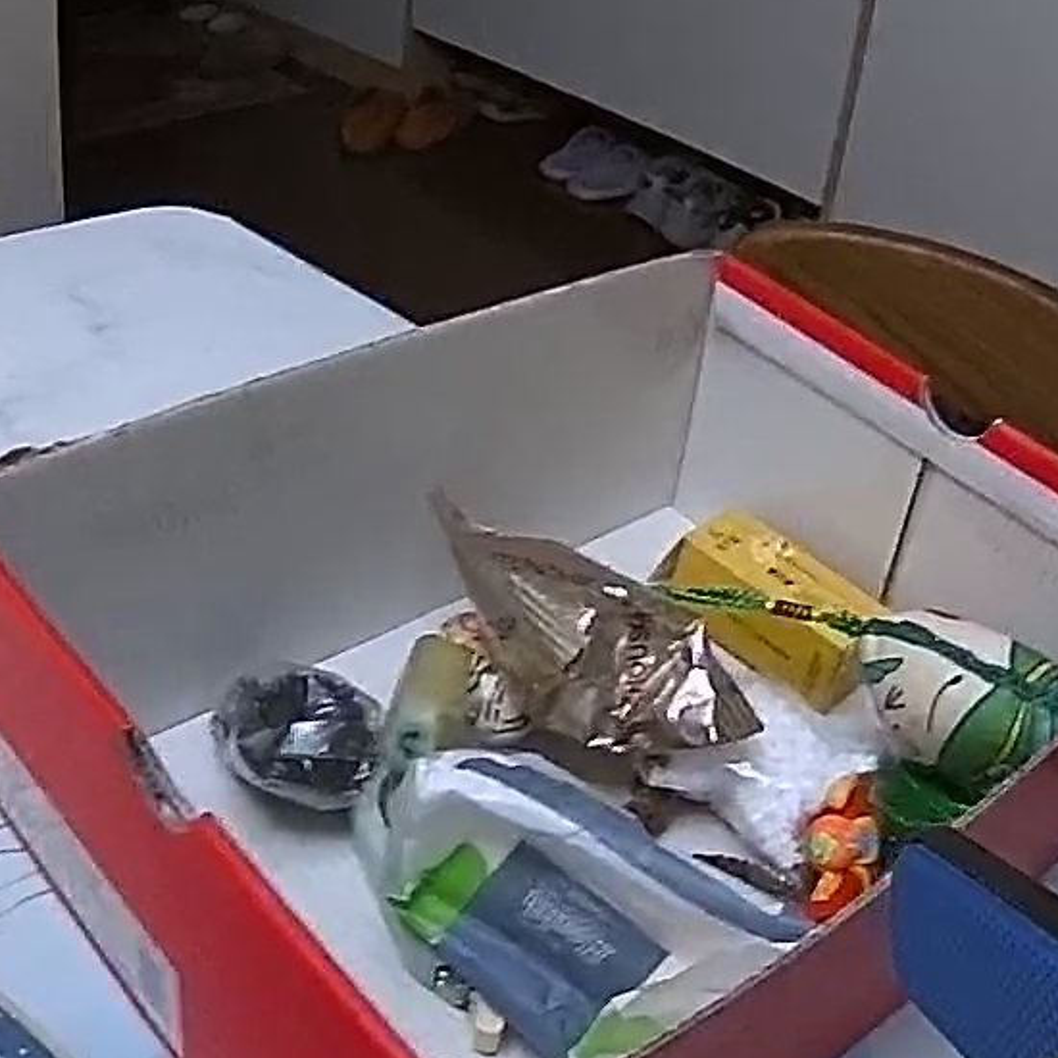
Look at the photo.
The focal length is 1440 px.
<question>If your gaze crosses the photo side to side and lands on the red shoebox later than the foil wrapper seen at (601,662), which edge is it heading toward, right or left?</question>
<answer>left</answer>
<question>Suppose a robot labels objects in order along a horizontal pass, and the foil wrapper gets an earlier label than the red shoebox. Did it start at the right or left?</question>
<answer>right</answer>
